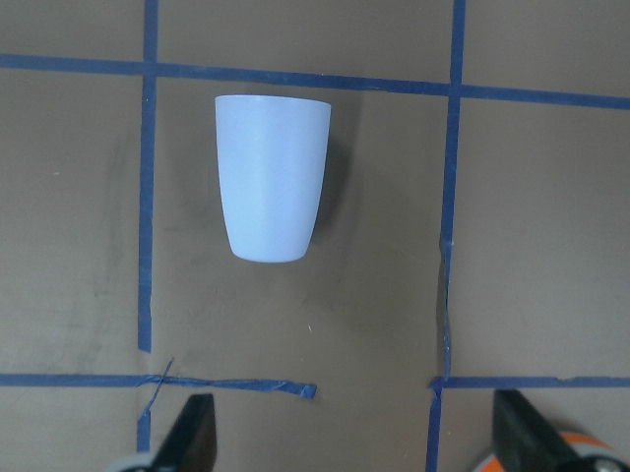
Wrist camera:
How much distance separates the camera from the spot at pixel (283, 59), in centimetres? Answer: 34.9 centimetres
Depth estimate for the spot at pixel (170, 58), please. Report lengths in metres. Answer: 0.341 metres
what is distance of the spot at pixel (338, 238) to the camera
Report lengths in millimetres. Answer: 364 millimetres
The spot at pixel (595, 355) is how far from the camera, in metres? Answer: 0.393 metres
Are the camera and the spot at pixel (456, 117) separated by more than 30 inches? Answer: no
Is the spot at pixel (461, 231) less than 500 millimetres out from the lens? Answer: yes
